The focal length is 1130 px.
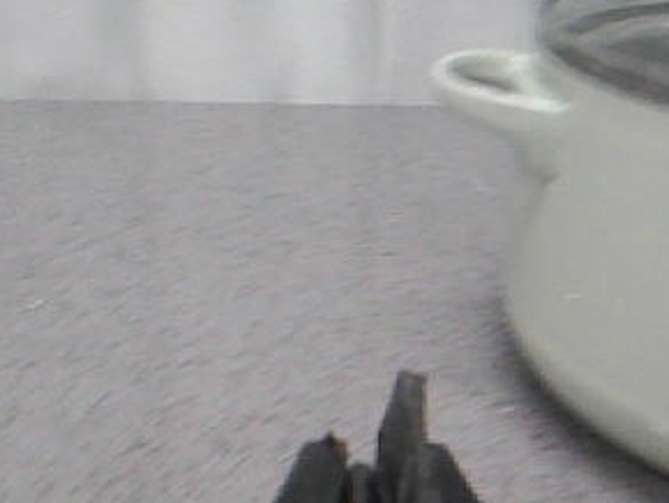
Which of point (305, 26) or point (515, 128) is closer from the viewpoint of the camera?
point (515, 128)

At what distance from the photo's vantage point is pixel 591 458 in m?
0.385

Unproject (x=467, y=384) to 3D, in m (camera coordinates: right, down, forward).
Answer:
(0.051, 0.051, 0.431)

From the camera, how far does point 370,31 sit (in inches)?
30.14

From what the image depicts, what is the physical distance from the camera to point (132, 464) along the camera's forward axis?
37.9cm

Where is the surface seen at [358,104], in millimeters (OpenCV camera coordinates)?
(17, -102, 788)

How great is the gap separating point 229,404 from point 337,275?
0.125 metres

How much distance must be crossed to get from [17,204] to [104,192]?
45 millimetres

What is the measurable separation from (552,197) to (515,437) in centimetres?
8.9

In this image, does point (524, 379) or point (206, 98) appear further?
point (206, 98)

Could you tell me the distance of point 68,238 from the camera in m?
0.559

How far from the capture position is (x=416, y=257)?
54.6 centimetres

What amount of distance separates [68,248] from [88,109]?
0.778ft

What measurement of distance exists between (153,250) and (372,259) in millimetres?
105

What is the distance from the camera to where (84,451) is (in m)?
0.388

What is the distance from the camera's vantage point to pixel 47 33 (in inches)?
29.84

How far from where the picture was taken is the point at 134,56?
2.524ft

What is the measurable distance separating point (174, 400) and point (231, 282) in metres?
0.105

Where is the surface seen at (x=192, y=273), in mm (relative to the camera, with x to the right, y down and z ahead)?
(-65, 10, 522)

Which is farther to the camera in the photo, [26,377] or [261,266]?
[261,266]

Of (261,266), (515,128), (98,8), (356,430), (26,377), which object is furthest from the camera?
(98,8)

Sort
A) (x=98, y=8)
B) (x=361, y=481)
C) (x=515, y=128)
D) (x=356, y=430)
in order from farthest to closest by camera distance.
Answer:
(x=98, y=8) > (x=356, y=430) > (x=515, y=128) > (x=361, y=481)

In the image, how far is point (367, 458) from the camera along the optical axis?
0.384 m
